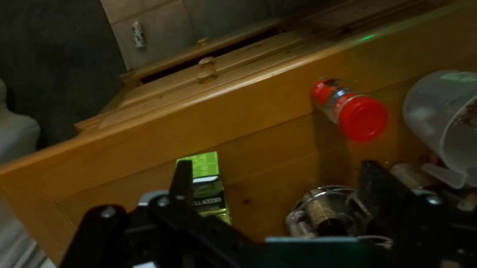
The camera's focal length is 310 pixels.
the spice jar located at (354, 110) est. width	47 millimetres
the spice jar located at (354, 110) range from camera	367 millimetres
